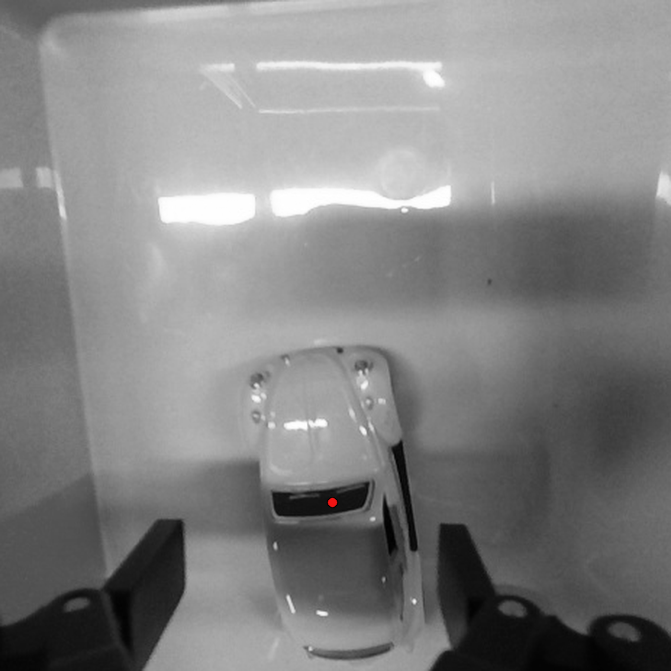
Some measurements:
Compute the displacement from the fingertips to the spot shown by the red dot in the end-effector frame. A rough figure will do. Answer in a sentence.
My fingers reach the spot shown by the red dot once I move 1 centimetre right, 2 centimetres up and 0 centimetres back.

